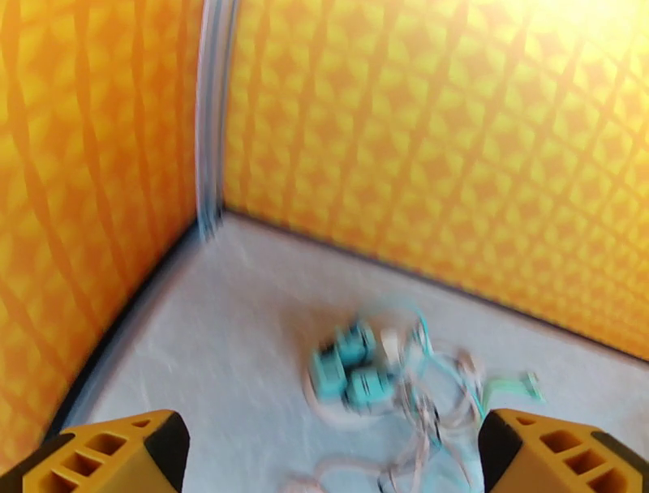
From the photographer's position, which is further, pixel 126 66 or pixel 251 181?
pixel 251 181

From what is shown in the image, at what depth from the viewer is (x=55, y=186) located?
0.730 ft

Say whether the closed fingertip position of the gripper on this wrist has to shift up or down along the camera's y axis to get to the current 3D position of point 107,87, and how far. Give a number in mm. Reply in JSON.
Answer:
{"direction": "up", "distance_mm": 213}

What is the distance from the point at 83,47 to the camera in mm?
182

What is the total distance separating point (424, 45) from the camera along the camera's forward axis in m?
0.323

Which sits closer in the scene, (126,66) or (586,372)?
(126,66)

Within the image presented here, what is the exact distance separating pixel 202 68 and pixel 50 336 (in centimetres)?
37.0

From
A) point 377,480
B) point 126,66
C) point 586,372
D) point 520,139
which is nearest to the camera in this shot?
point 126,66

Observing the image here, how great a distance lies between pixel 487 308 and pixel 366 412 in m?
0.281

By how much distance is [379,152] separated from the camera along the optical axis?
0.431 meters

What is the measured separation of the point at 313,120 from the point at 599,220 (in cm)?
44.9

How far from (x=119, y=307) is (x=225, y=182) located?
261 mm

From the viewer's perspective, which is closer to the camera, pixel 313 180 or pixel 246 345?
pixel 246 345

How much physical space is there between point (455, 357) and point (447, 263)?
15.3 cm

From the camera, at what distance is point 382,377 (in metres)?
0.304

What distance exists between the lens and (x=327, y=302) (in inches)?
18.05

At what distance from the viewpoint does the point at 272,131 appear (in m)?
0.450

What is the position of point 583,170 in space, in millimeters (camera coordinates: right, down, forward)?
(351, -122, 348)

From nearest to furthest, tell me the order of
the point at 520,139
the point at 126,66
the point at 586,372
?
the point at 126,66 → the point at 520,139 → the point at 586,372

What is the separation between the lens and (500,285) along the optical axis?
0.514 m

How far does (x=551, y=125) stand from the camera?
0.331m

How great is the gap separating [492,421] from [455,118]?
1.248 ft

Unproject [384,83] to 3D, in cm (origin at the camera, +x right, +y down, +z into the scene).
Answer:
(6.9, -21.3, 36.9)

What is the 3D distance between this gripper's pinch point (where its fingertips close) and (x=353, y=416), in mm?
292

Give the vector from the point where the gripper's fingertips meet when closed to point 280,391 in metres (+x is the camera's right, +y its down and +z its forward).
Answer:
(-0.054, 0.097, 0.267)

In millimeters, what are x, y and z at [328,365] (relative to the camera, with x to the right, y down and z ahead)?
(2, 99, 311)

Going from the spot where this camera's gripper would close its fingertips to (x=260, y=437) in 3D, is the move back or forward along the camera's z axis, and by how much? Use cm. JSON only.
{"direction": "forward", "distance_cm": 22.4}
